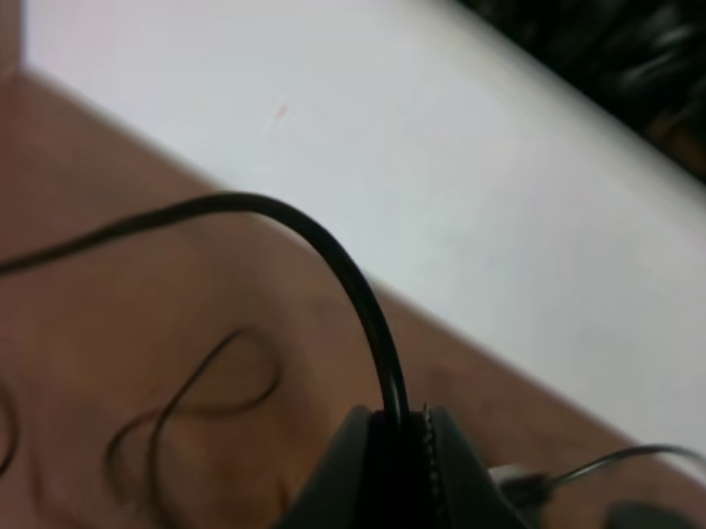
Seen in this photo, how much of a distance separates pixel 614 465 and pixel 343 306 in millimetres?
518

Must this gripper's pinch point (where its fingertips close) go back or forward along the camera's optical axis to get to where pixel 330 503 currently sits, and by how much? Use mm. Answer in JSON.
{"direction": "back", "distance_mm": 35}

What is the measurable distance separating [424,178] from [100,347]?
0.414 metres

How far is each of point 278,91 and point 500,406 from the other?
21.66 inches

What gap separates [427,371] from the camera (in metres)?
0.701

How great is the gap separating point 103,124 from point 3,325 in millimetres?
356

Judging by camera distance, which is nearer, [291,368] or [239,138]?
[291,368]

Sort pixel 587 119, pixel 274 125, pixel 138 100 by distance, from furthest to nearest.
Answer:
pixel 138 100 → pixel 274 125 → pixel 587 119

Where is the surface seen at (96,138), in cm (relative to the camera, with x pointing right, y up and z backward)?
(-36.2, 17.9, -71.6)

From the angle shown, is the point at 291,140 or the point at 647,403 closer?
the point at 291,140

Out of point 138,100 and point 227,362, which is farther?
point 138,100

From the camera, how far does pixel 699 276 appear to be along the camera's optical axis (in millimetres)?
566

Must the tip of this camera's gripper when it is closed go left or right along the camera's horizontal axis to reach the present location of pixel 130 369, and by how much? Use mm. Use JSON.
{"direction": "left", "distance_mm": 242}

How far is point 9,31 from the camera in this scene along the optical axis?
26.64 inches

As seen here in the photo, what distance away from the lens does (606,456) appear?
29.41 inches

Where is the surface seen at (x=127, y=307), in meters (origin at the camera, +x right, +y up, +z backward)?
(-0.255, -0.049, -0.571)

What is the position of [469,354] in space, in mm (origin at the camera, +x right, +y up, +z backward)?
(190, -147, -760)

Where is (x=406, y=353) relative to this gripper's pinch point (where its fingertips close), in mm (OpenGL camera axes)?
(72, -98, -610)

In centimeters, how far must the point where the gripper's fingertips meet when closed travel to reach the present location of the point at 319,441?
50.1

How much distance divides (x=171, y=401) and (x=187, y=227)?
0.257 metres

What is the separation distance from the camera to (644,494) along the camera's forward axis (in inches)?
28.70

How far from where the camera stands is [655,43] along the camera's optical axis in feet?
4.546

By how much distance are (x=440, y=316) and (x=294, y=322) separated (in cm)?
22.4

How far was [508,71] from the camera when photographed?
0.511 m

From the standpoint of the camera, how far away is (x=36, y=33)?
0.662 metres

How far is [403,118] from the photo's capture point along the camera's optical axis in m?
0.569

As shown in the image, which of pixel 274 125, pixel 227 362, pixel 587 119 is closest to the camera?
pixel 587 119
